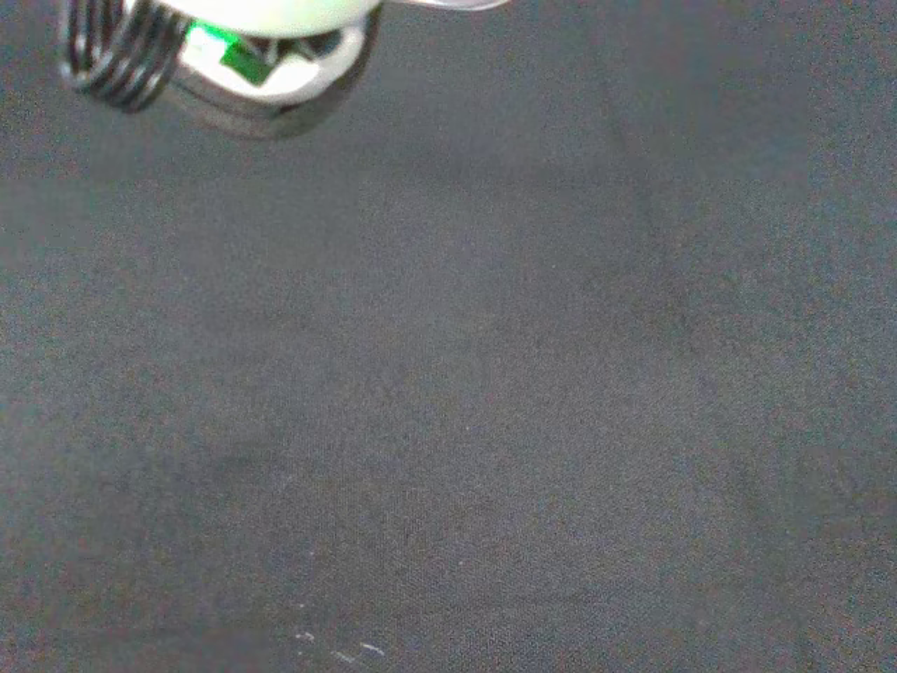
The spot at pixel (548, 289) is 0 mm above the table.
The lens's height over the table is 193 mm.
